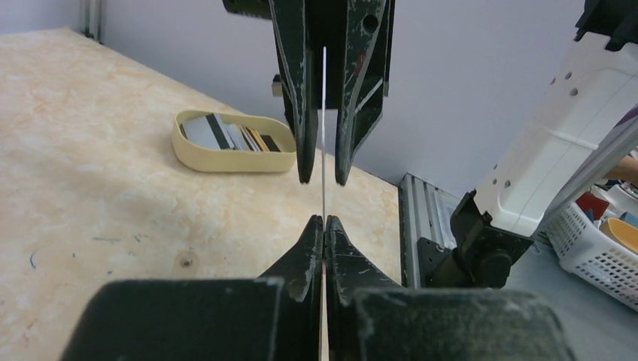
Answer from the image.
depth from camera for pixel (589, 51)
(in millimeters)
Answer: 281 mm
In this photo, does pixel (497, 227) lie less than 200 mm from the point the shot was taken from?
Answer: no
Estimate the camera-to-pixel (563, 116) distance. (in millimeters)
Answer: 293 mm
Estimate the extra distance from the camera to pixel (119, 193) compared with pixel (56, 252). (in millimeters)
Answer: 77 mm
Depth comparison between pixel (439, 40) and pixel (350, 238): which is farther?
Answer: pixel (439, 40)
